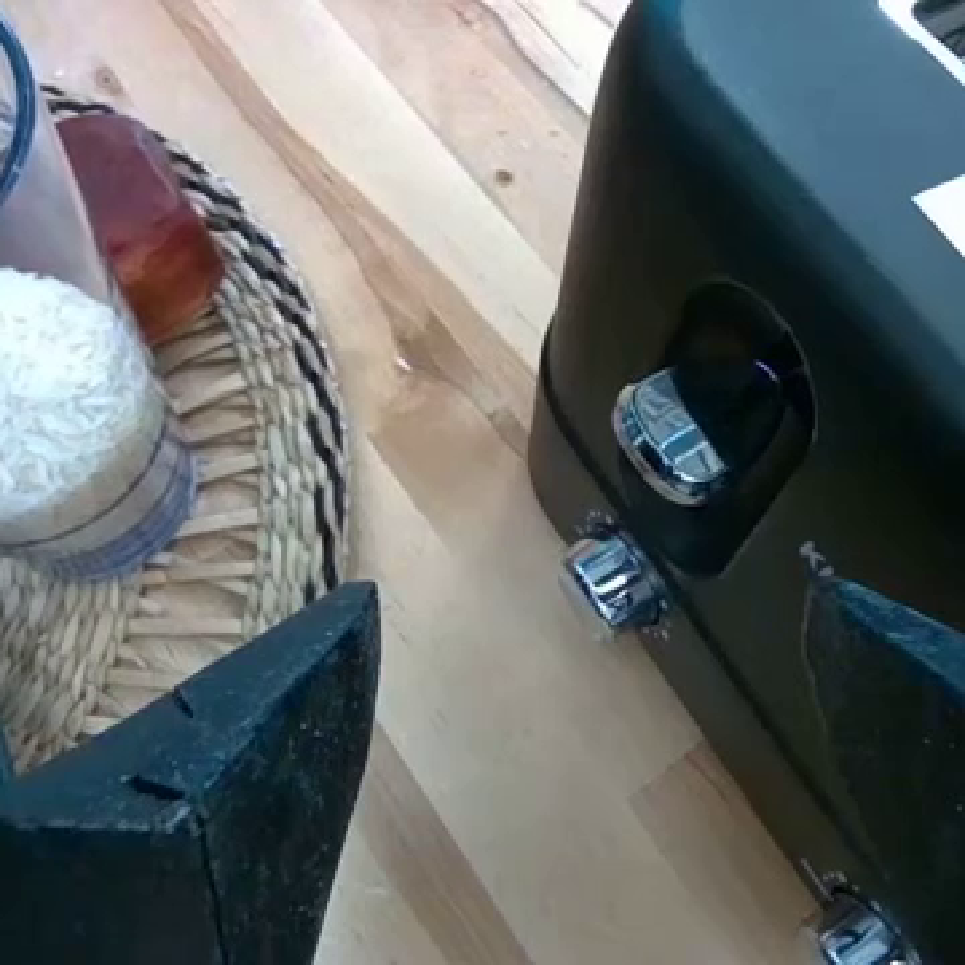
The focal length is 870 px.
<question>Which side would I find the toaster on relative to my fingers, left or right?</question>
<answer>right</answer>
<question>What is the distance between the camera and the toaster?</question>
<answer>10.8 cm</answer>
